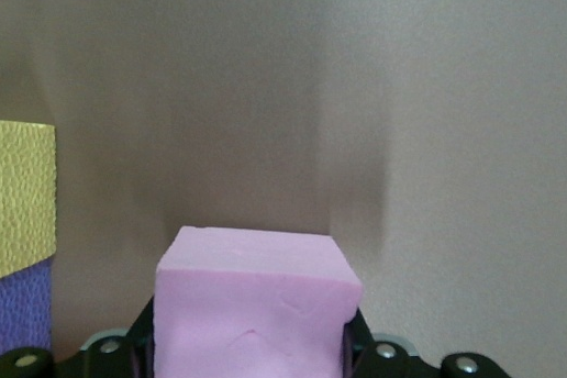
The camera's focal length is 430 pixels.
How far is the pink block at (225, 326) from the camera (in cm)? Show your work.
Real size ≈ 5.5 cm
Endpoints: (154, 322), (342, 333)
Size in the image = √((342 − 154)² + (333 − 322)²) = 188 px
Depth = focal length × real size ÷ size in the image = 430 × 5.5 ÷ 188 = 12.6 cm
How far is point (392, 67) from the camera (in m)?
0.180
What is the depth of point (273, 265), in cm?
13.0
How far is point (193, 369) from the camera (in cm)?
12.2
